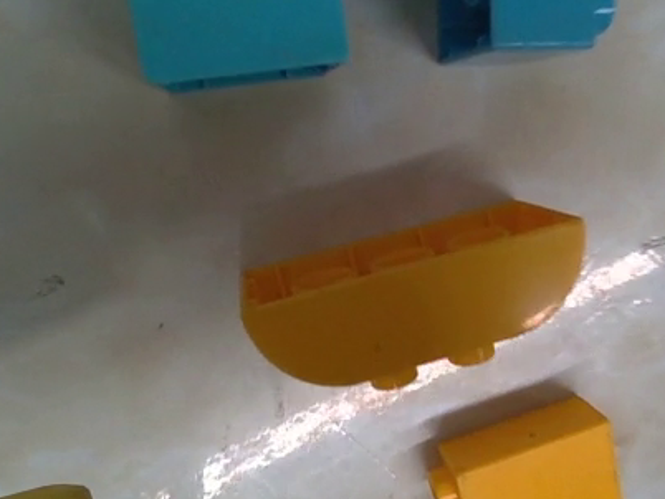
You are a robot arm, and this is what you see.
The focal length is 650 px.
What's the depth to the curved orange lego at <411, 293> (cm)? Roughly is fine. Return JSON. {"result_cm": 11}
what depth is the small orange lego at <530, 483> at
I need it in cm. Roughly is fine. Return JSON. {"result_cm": 14}
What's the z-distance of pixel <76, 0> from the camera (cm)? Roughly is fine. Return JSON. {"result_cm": 13}
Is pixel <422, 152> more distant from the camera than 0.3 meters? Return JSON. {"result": false}
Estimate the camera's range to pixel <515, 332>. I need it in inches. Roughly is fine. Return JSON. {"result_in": 5}
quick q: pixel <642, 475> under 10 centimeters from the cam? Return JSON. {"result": false}
